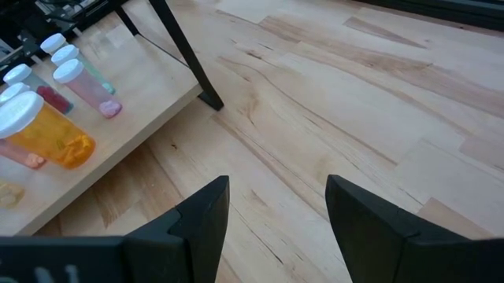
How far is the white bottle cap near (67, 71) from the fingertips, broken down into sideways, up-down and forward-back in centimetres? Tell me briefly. The white bottle cap near (67, 71) is 18.2 cm left, 3.4 cm up and 14.7 cm forward.
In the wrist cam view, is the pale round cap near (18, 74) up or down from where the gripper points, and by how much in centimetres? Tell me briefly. The pale round cap near (18, 74) is 2.9 cm up.
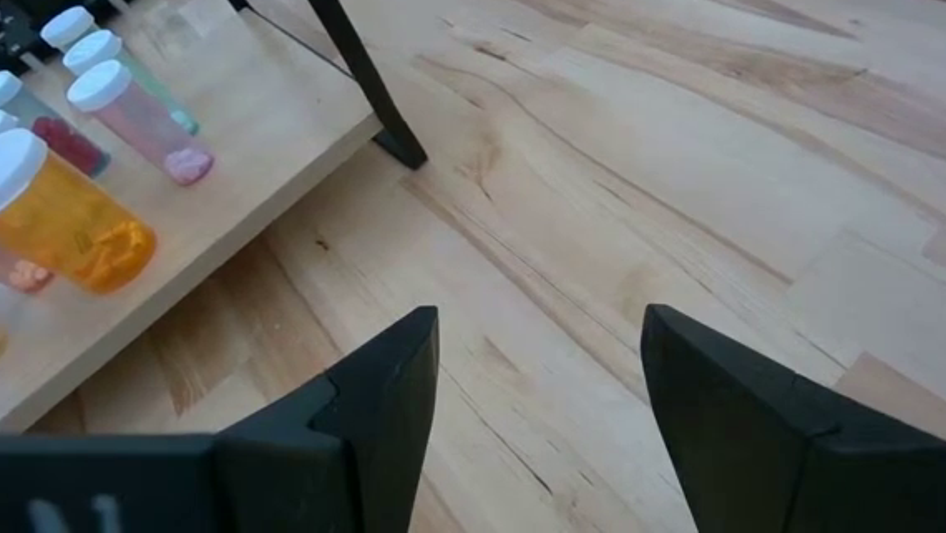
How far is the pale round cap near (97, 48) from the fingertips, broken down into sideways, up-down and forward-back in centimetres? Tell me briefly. The pale round cap near (97, 48) is 19.9 cm left, 4.9 cm up and 17.7 cm forward.
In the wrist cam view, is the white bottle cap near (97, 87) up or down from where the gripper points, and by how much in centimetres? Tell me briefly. The white bottle cap near (97, 87) is 3.4 cm up.
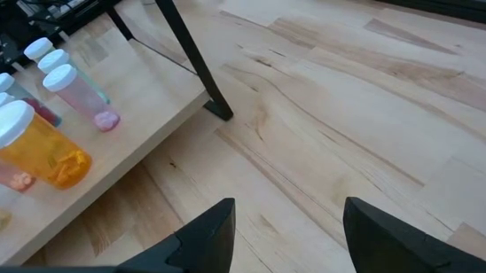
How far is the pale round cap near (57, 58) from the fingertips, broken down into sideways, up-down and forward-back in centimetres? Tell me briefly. The pale round cap near (57, 58) is 19.5 cm left, 5.2 cm up and 17.8 cm forward.
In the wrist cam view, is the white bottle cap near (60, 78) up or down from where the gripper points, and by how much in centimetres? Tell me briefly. The white bottle cap near (60, 78) is 3.6 cm up.
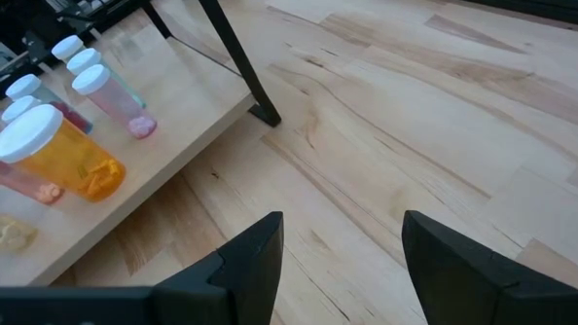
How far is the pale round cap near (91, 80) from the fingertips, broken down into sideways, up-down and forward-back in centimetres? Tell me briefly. The pale round cap near (91, 80) is 17.6 cm left, 3.6 cm up and 14.8 cm forward.
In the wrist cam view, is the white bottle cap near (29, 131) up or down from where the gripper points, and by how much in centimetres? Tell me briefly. The white bottle cap near (29, 131) is 0.8 cm up.
